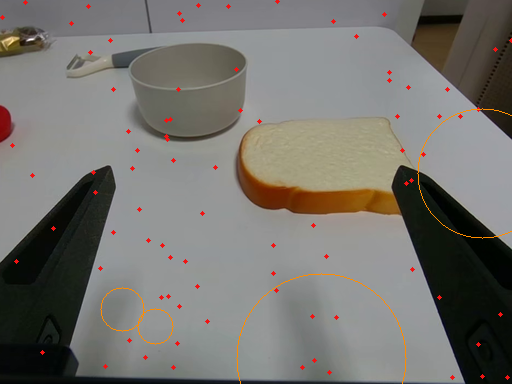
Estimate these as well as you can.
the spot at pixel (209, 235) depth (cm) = 25.1
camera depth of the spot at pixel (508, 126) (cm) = 153.2
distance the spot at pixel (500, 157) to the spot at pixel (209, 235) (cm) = 26.8
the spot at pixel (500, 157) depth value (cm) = 33.3
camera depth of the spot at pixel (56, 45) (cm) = 54.5
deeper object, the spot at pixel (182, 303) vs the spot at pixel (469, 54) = spot at pixel (469, 54)
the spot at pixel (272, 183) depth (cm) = 26.3
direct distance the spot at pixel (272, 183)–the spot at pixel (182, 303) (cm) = 10.6
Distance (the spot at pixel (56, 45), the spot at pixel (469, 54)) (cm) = 154.6
